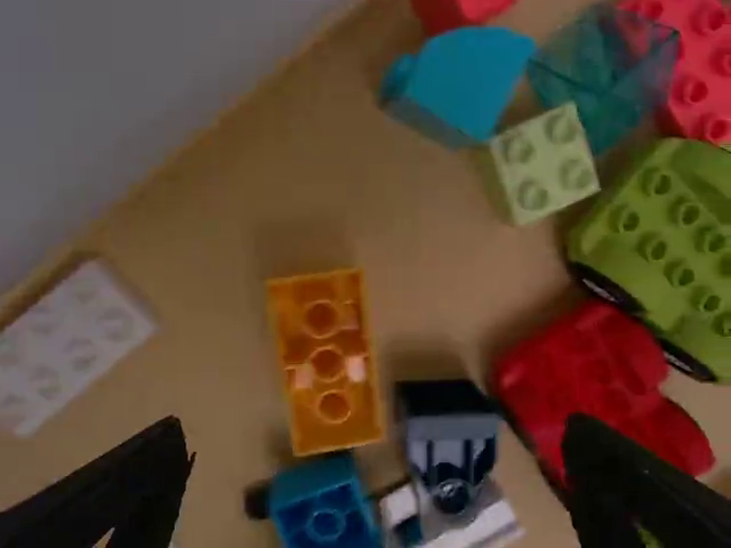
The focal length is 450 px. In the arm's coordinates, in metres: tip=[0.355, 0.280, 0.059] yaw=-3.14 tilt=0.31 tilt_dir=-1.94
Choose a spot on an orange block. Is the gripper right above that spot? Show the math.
Orange block: at (328, 360)
Going straight down, the gripper lands at: (357, 352)
Error right in the picture ≈ -0.010 m
Error up in the picture ≈ -0.003 m
Picture right, in the arm's axes = (cos(yaw), sin(yaw)) = (cos(-3.14), sin(-3.14)) = (-1.000, -0.002)
Picture up, in the arm's axes = (-sin(yaw), cos(yaw)) = (0.002, -1.000)
Move = error right · picture right + error up · picture up = -0.010 · (-1.000, -0.002) + (-0.003) · (0.002, -1.000) = (0.010, 0.003) m
New position = tip + move = (0.355, 0.280) + (0.010, 0.003) = (0.365, 0.283) m
Length of the move = √(0.010² + 0.003²) = 0.010 m
Lined up (within 0.02 m)? 0.010 < 0.02, so yes
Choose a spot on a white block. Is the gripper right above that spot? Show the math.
White block: at (69, 344)
Going straight down, the gripper lands at: (357, 352)
Error right in the picture ≈ -0.100 m
Error up in the picture ≈ 0.002 m
Picture right, in the arm's axes = (cos(yaw), sin(yaw)) = (cos(-3.14), sin(-3.14)) = (-1.000, -0.002)
Picture up, in the arm's axes = (-sin(yaw), cos(yaw)) = (0.002, -1.000)
Move = error right · picture right + error up · picture up = -0.100 · (-1.000, -0.002) + 0.002 · (0.002, -1.000) = (0.100, -0.002) m
New position = tip + move = (0.355, 0.280) + (0.100, -0.002) = (0.455, 0.278) m
Length of the move = √(0.100² + (-0.002)²) = 0.100 m
Lined up (within 0.02 m)? 0.100 ≥ 0.02, so no
